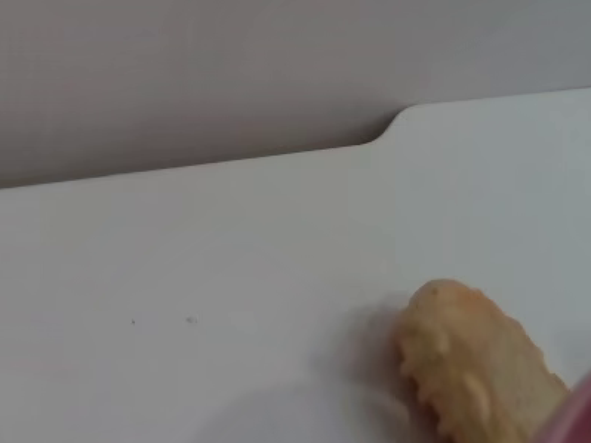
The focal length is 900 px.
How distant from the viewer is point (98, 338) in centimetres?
35.0

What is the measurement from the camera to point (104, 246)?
380 mm

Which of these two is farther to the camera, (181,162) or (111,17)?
(181,162)

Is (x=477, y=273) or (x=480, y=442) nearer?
(x=480, y=442)

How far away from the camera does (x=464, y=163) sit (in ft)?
1.711

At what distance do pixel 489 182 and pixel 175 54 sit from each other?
0.682 ft

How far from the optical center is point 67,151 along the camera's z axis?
0.418 m

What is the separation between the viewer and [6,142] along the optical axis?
1.292 feet

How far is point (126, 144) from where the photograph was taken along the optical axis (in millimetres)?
436

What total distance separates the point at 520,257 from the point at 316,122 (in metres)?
0.131

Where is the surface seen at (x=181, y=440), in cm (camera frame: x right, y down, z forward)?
(-4.2, 8.1, 33.6)

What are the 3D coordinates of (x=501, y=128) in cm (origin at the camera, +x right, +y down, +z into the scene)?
(12.5, -5.7, 56.1)

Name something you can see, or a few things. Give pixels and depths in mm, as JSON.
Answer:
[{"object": "long golden crusty pastry", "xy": [477, 368], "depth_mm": 366}]

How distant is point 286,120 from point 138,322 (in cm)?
16.8

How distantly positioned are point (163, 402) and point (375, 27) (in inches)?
8.67

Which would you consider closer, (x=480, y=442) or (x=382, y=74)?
(x=480, y=442)

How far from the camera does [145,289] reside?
0.374 m

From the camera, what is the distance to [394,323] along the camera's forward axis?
0.418 meters
